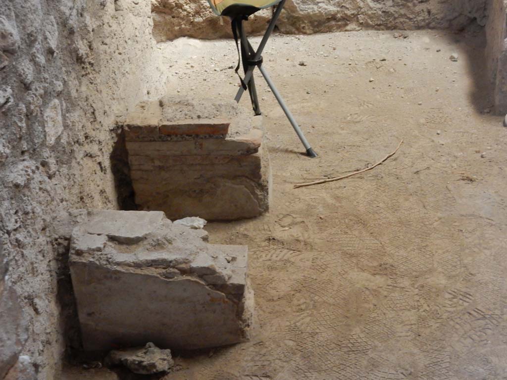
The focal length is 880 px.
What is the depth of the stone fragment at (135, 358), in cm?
199.5
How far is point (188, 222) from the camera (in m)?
2.424
